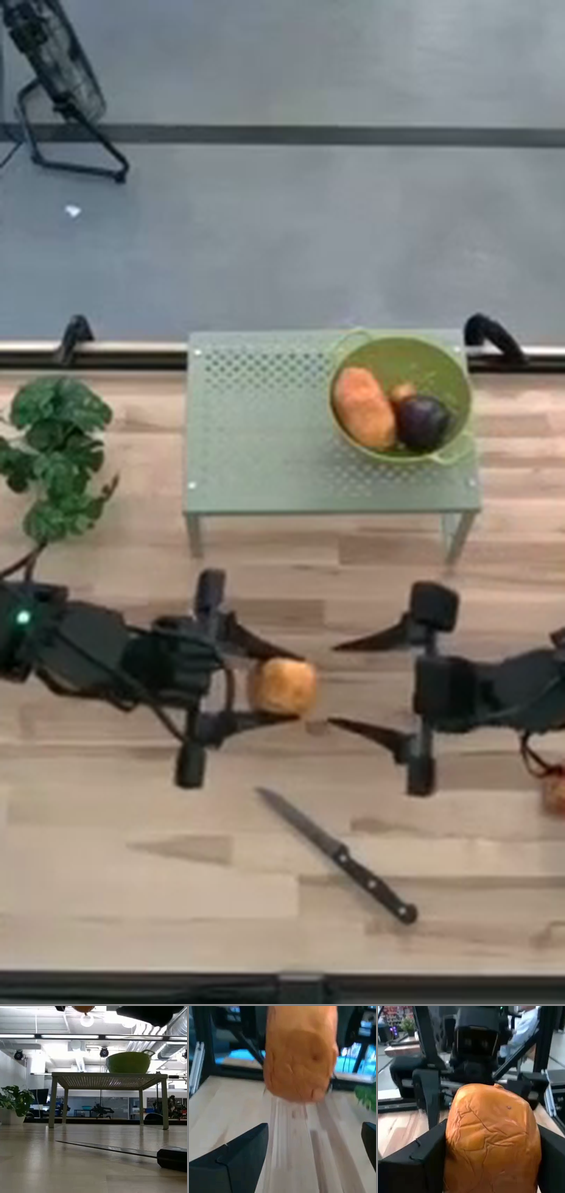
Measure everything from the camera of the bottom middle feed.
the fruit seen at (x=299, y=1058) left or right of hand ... left
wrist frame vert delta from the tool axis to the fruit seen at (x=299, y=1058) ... 4 cm up
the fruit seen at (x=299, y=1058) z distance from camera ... 9 cm
